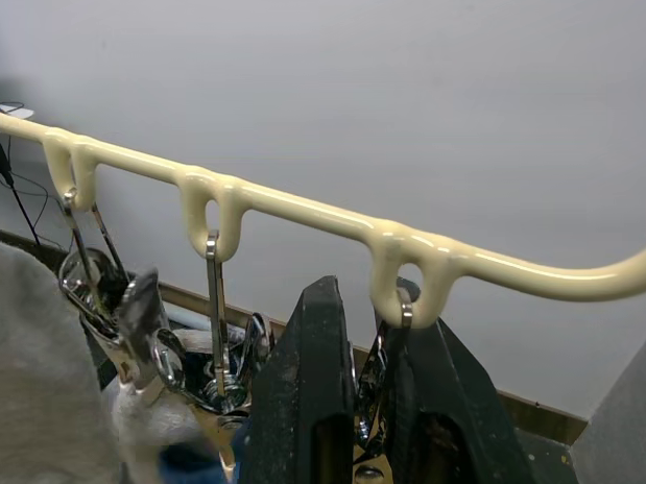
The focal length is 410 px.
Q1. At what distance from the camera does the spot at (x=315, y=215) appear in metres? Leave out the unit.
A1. 0.074

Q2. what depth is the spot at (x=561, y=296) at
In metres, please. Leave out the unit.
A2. 0.063

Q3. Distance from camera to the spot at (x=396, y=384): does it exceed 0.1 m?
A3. No

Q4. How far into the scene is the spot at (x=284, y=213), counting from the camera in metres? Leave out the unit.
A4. 0.076

